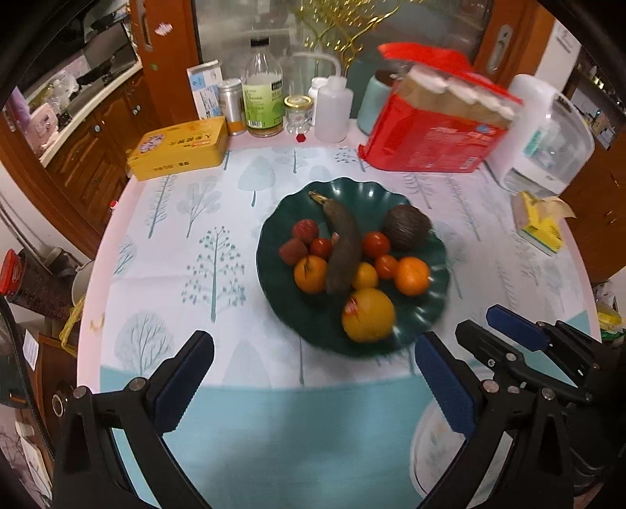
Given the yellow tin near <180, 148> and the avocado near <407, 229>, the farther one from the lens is the yellow tin.
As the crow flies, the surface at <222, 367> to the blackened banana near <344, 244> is 19.1 centimetres.
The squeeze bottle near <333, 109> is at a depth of 35.1 centimetres.
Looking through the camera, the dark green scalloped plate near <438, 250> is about 29.4 centimetres away.
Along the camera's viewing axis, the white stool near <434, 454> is 19.5 centimetres out.
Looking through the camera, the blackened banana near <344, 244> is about 25.7 centimetres away.
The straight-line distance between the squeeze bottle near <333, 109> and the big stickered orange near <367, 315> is 34.0 centimetres.
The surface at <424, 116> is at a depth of 26.0 centimetres.
